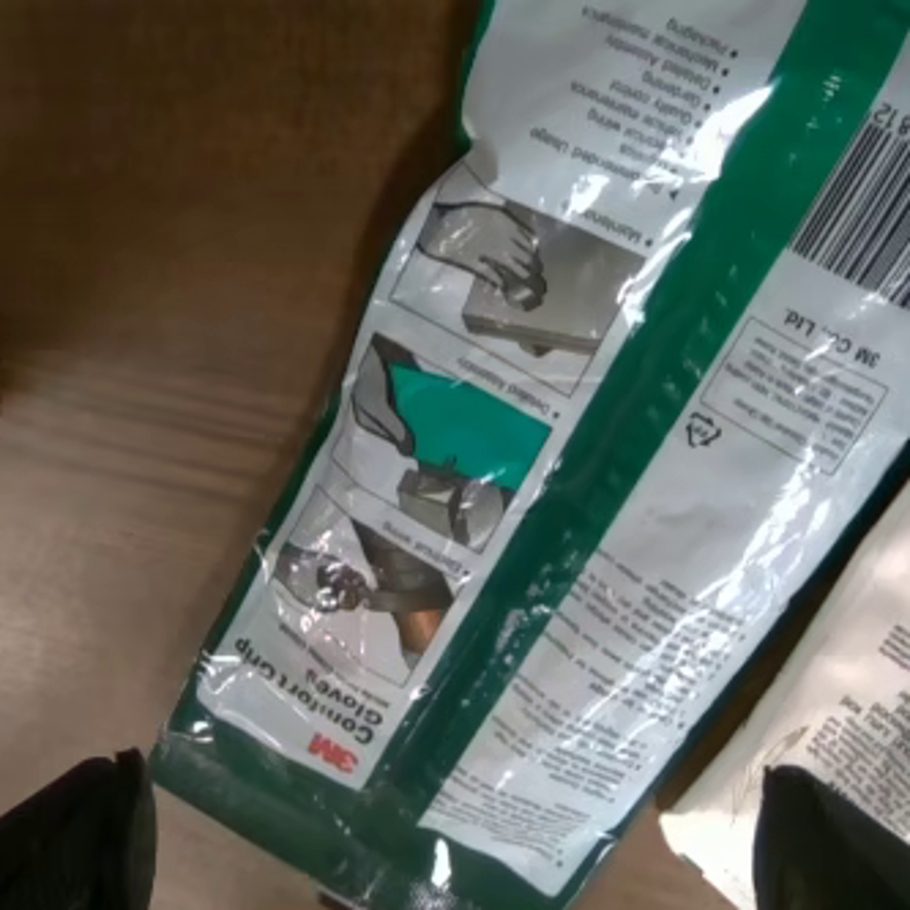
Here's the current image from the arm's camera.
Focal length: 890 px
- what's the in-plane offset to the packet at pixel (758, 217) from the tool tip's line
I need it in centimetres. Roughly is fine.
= right by 7 / up by 5
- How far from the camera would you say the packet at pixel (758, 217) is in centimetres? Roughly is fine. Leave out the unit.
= 19
